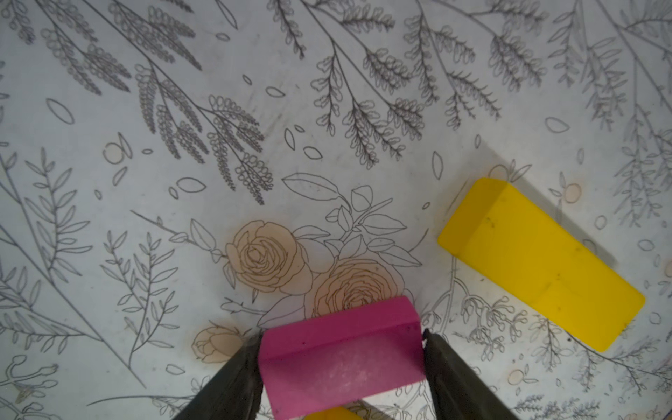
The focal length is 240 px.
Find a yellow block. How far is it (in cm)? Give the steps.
Location: (500, 233)
Edge pixels: (521, 299), (566, 232)
Size in the image = √((566 − 521)² + (299 − 232)²) = 81 px
True size ≈ 2.9 cm
Distance from the camera = focal length × true size / size in the image = 240 × 2.9 / 81 = 8.6 cm
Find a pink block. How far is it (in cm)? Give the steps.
Location: (344, 356)
Edge pixels: (262, 378), (421, 336)
Size in the image = √((421 − 262)² + (378 − 336)²) = 164 px
True size ≈ 5.9 cm
Distance from the camera = focal length × true size / size in the image = 240 × 5.9 / 164 = 8.6 cm
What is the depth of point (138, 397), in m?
0.09
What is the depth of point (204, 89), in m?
0.07
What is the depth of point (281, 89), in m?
0.08
